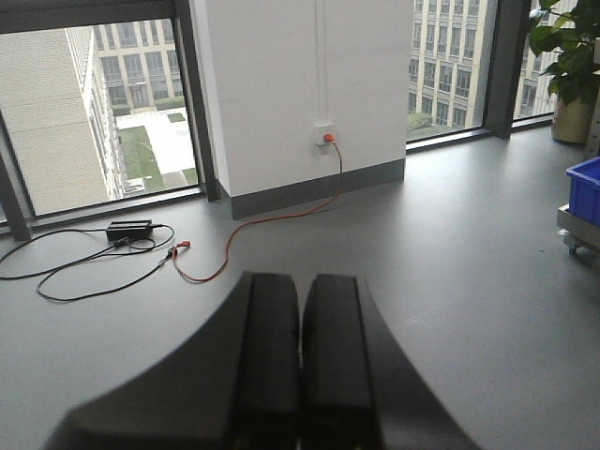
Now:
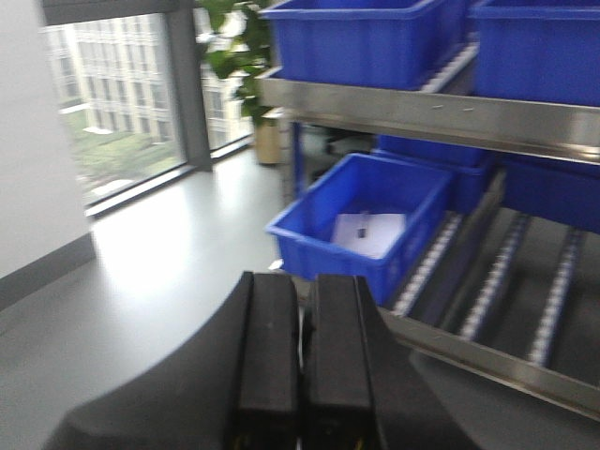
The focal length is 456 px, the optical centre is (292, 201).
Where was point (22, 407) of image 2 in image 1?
[126, 338]
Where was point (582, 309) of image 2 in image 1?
out of view
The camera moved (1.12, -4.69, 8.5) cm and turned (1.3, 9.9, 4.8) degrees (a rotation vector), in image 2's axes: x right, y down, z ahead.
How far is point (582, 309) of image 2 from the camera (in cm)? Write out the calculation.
Same point in image 1: out of view, so can't triangulate
Estimated depth ≈ 139.4 cm
